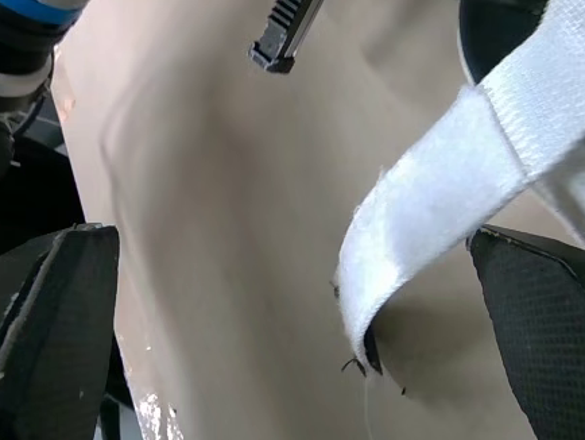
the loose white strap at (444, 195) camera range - 9.6 centimeters
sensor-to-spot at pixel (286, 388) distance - 18.6 centimeters
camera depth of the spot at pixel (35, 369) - 5.9 centimeters
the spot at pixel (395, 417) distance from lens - 15.4 centimeters
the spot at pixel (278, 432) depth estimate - 18.4 centimeters
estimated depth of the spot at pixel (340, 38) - 20.5 centimeters
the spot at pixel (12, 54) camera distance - 20.4 centimeters
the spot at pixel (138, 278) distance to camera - 27.0 centimeters
